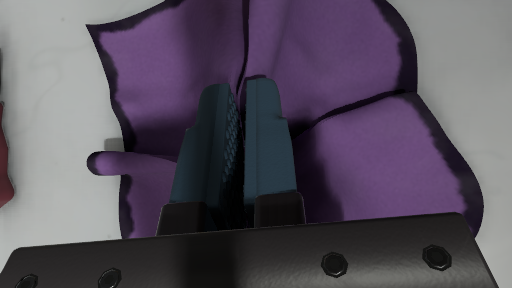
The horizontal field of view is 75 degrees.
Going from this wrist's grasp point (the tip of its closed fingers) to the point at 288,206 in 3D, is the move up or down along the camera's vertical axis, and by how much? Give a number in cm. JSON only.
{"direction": "down", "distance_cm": 2.4}

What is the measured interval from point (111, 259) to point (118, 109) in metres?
0.142

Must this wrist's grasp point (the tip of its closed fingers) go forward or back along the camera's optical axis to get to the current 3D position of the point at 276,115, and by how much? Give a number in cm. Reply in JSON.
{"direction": "back", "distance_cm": 2.9}

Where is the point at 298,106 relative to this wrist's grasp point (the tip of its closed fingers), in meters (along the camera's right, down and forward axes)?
(0.024, -0.009, 0.030)

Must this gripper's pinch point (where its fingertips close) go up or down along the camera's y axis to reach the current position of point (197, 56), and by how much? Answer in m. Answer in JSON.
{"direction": "up", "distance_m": 0.038}

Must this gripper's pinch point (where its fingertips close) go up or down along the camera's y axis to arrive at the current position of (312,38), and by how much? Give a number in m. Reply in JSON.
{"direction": "up", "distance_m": 0.045}

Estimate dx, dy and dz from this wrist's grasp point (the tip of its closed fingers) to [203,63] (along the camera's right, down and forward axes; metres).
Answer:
(-0.024, -0.032, 0.043)

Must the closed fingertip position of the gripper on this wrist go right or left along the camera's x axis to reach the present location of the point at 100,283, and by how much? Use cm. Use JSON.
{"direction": "left", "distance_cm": 2.7}

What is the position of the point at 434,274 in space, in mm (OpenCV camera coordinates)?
(30, 22, 57)

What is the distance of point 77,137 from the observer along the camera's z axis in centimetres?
20.6

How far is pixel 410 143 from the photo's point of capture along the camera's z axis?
166 mm

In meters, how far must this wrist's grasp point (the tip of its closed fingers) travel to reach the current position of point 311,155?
0.041

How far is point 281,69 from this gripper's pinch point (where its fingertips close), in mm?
36

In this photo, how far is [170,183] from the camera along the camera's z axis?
0.594ft

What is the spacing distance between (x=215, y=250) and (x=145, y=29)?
0.170 metres

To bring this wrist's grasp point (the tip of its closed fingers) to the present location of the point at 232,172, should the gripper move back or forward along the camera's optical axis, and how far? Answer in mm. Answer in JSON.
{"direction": "back", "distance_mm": 29}

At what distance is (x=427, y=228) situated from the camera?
0.205 ft

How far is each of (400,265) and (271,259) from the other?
23 mm

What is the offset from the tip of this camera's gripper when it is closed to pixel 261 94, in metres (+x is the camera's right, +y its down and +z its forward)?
(0.005, -0.007, -0.022)

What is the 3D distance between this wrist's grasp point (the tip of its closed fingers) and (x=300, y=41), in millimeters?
59
